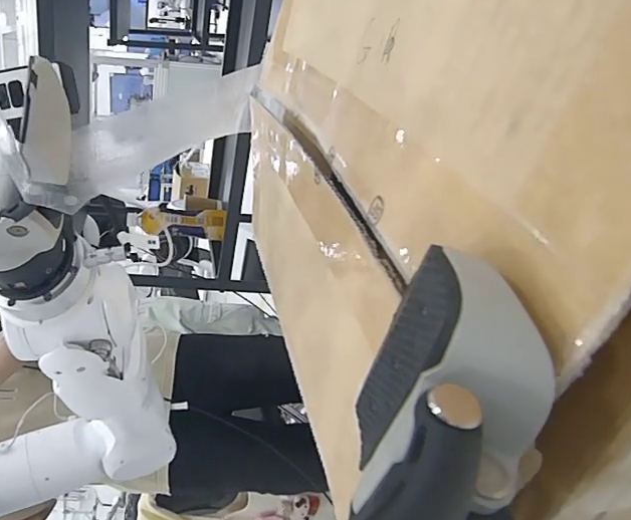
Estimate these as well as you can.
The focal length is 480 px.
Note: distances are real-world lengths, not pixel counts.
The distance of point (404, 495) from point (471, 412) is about 0.6 inches.
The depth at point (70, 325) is 13.0 inches.
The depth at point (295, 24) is 10.6 inches.
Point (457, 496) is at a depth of 2.8 inches.
